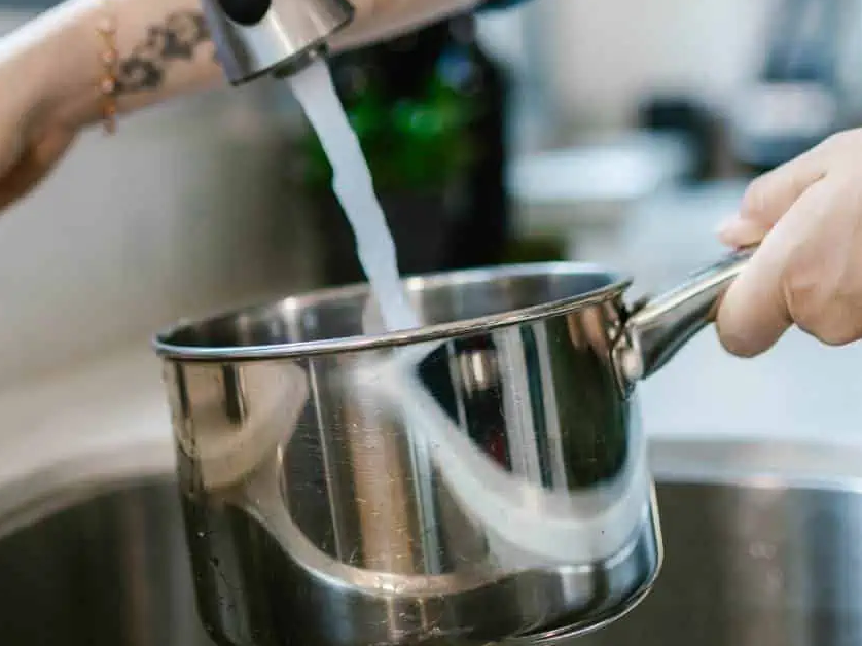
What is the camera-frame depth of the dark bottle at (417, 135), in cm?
141.2
